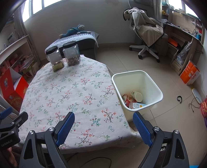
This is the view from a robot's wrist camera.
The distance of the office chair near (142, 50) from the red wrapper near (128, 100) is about 98 centimetres.
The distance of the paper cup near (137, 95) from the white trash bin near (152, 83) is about 14 centimetres.
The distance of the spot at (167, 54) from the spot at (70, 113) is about 199 centimetres.
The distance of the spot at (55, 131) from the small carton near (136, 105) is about 46 centimetres.
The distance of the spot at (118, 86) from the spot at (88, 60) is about 29 centimetres.
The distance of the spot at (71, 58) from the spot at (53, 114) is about 37 centimetres.
